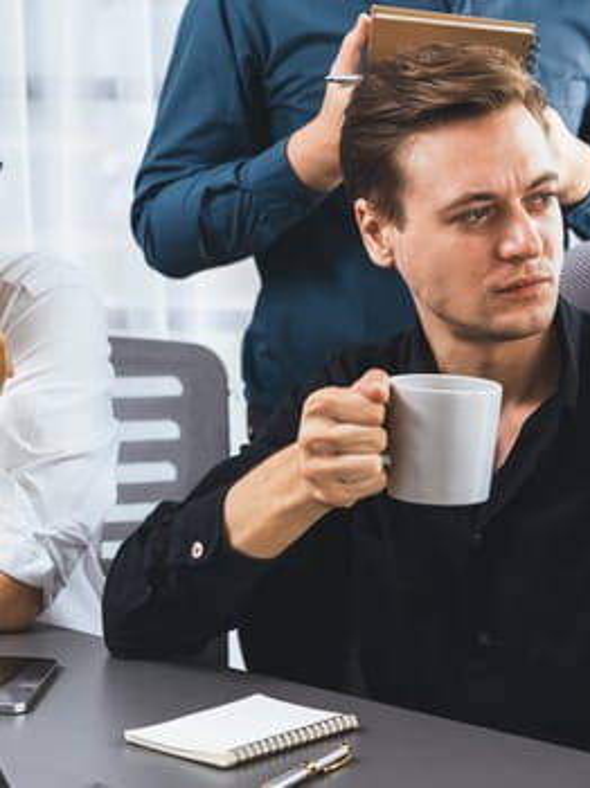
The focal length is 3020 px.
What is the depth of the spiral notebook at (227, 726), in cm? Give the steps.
Edges: (124, 738), (359, 723)
Real span ≈ 19.9 cm
Span in pixels = √((359 - 124)² + (738 - 723)²) = 235 px
Depth = focal length × real span / span in pixels = 3020 × 19.9 / 235 = 255.7 cm
